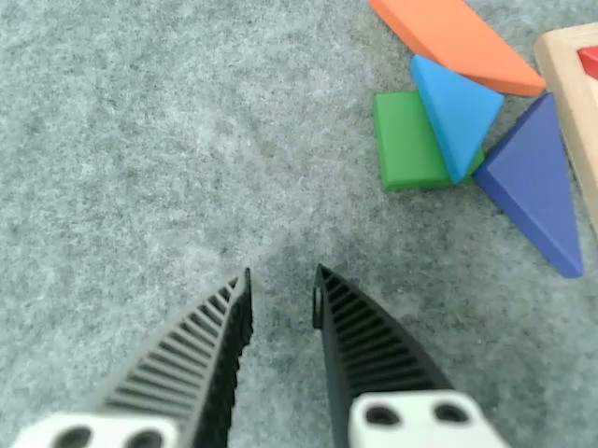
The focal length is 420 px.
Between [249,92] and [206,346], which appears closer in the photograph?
[206,346]

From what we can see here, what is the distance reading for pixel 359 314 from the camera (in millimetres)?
109

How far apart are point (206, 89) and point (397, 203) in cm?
8.5

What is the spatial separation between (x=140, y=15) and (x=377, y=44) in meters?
0.10

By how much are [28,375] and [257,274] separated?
0.09m

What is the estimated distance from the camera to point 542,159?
0.14 m

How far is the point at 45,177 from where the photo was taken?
160 millimetres

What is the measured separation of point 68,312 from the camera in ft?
0.49

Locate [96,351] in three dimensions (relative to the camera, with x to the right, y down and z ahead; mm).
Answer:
(-68, 41, 145)

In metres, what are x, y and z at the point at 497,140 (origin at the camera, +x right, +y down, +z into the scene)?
(0.074, -0.034, 0.155)

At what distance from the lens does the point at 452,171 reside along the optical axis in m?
0.14

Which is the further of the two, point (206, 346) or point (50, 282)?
point (50, 282)

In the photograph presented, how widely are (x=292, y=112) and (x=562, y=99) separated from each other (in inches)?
3.93

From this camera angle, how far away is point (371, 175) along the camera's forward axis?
15.1 cm

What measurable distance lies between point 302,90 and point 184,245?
73mm

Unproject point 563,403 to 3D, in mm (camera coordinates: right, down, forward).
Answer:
(85, 55, 135)

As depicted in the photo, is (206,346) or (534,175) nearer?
(206,346)

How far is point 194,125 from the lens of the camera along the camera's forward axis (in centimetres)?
16.1

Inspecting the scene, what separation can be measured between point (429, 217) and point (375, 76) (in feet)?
0.19

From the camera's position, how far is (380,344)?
0.10m

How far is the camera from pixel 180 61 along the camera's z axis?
0.17m
